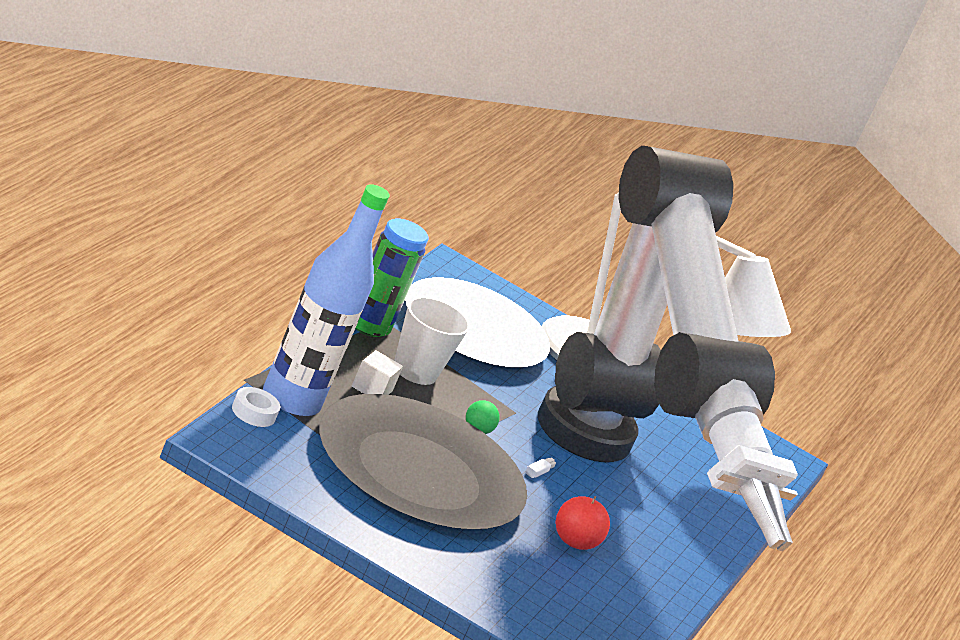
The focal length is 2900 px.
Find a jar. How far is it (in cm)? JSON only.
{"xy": [392, 275], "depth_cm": 369.5}
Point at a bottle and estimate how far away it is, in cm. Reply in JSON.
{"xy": [327, 313], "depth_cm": 344.2}
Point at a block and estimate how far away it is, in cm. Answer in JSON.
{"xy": [377, 374], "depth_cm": 359.5}
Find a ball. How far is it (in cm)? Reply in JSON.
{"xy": [483, 416], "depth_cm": 360.9}
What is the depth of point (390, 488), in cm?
344.0
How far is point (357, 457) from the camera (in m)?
3.468
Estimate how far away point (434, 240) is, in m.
6.185
